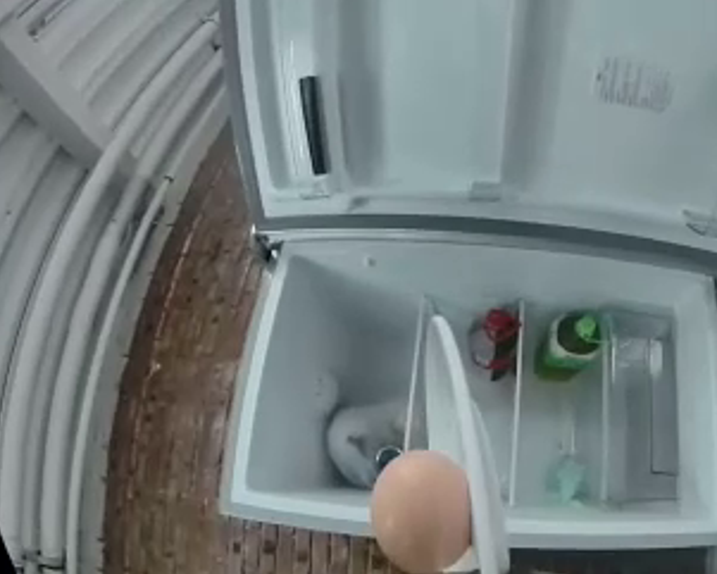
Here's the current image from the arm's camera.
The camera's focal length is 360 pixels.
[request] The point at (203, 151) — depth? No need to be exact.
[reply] 187 centimetres
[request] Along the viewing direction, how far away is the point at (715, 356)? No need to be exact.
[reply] 37 centimetres
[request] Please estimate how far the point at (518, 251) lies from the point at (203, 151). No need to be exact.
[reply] 176 centimetres
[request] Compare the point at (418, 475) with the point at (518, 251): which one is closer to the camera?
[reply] The point at (418, 475)
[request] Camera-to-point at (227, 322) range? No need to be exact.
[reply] 136 centimetres
